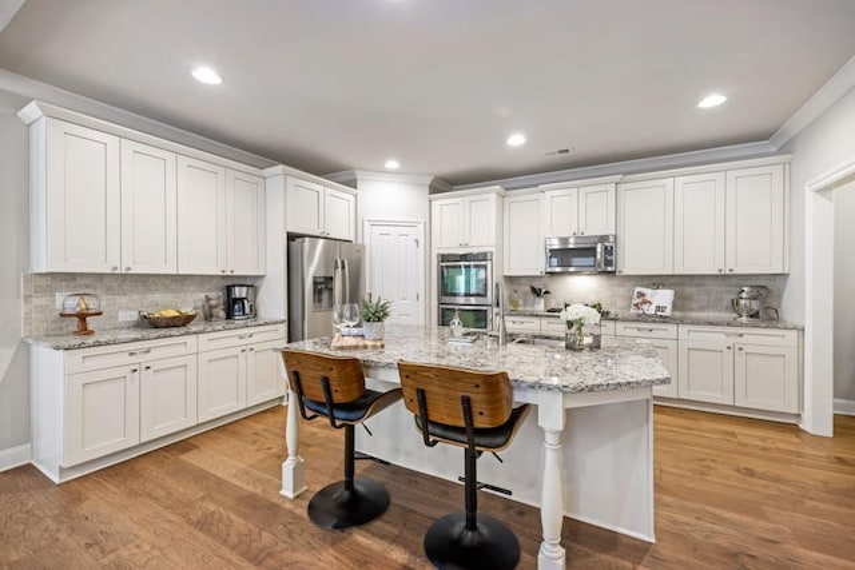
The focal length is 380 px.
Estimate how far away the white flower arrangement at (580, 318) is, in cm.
210.5
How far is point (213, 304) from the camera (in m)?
3.78
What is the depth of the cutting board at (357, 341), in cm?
227.5
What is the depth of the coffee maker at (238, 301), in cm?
381.6
